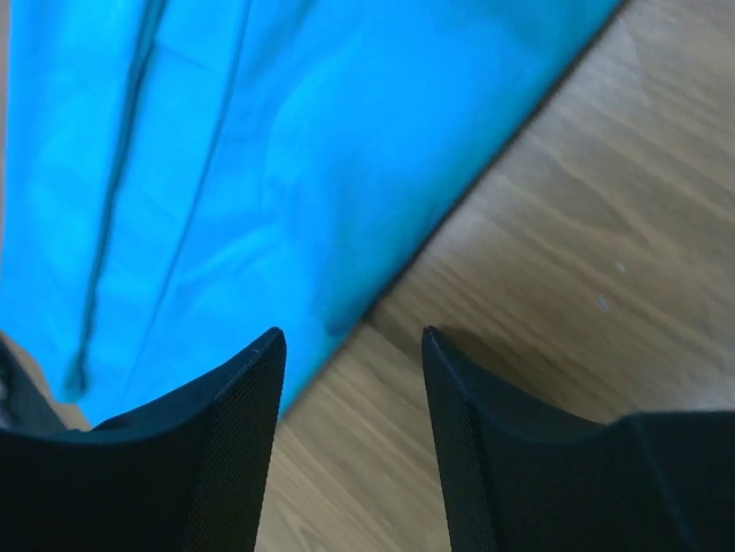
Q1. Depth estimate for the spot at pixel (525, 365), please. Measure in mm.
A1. 136 mm, roughly.

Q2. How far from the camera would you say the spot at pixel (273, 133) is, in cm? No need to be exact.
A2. 16 cm from the camera.

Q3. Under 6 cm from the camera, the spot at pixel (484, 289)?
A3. no

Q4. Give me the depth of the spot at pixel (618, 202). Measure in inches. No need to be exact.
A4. The spot at pixel (618, 202) sits about 4 in away.

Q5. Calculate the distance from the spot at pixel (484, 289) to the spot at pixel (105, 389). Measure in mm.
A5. ~296 mm

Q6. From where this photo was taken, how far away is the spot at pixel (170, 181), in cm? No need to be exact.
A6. It's 20 cm away.

